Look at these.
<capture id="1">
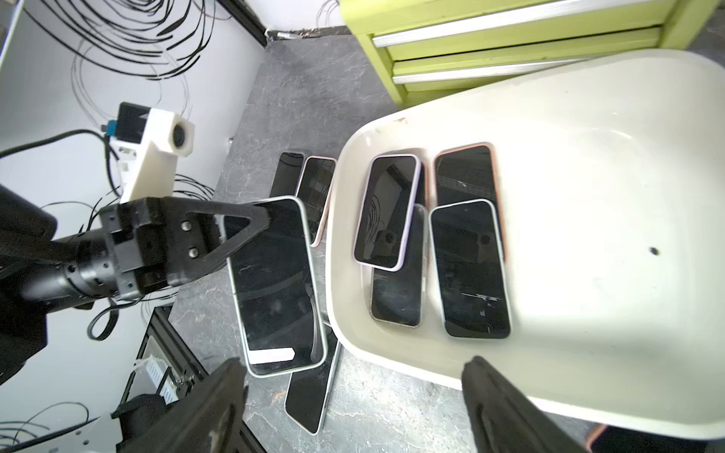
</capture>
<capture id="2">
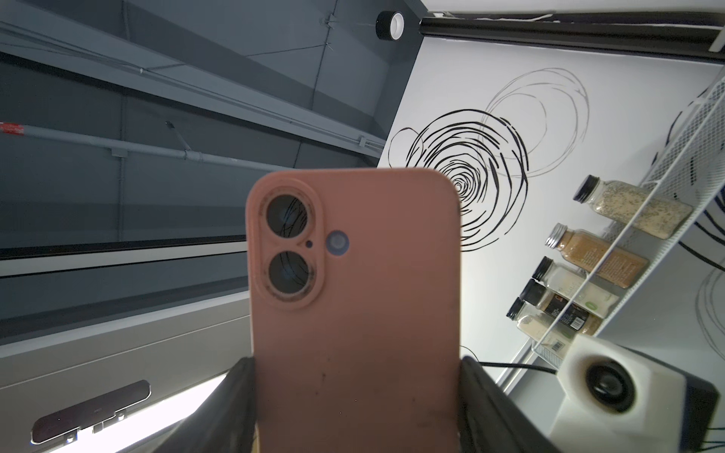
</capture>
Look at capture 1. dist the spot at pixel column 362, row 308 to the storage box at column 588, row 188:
12 inches
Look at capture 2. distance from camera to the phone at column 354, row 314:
3 inches
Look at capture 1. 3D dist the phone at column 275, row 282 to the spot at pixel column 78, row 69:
23 inches
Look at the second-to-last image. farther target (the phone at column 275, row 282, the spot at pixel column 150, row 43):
the spot at pixel column 150, row 43
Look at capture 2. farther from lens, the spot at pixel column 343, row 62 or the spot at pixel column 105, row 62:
the spot at pixel column 343, row 62
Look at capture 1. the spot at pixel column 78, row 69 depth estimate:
18 inches
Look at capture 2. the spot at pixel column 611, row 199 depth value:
15 inches
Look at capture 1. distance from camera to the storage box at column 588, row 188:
11 inches
